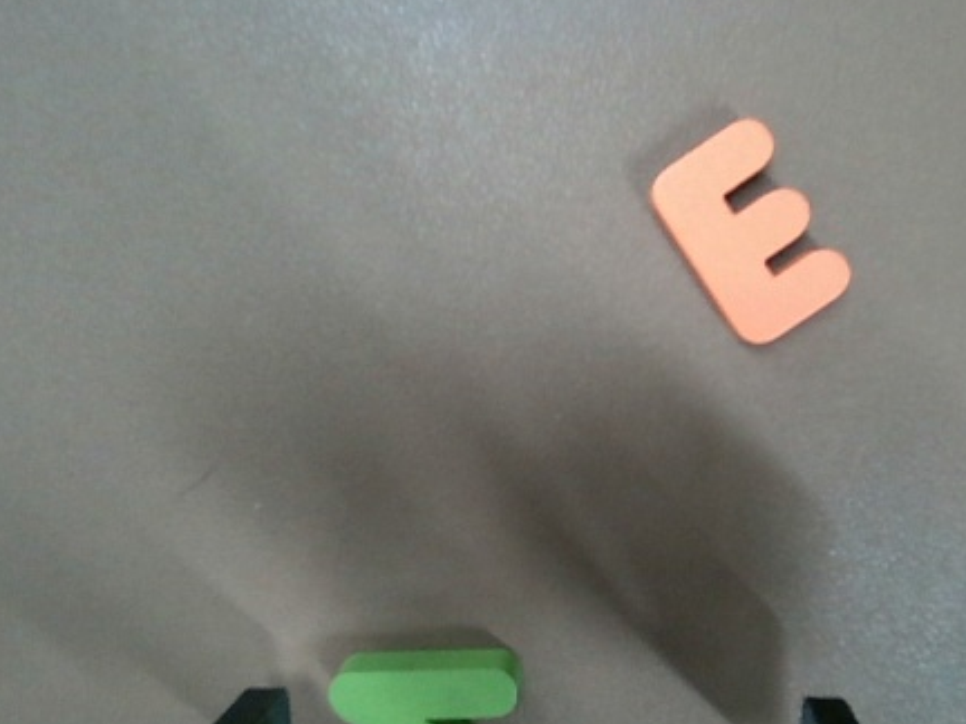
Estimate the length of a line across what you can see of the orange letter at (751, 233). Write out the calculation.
True span ≈ 3.2 cm
Endpoints: (697, 148), (806, 318)
Span in the image = √((806 − 697)² + (318 − 148)²) = 202 px
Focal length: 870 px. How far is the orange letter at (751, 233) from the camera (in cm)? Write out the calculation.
Depth = focal length × true span ÷ span in the image = 870 × 3.2 ÷ 202 = 13.8 cm
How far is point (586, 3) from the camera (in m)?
0.135
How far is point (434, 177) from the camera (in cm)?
13.9
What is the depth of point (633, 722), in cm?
15.8
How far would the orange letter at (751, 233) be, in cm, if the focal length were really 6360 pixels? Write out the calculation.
Depth = focal length × true span ÷ span in the image = 6360 × 3.2 ÷ 202 = 100.8 cm
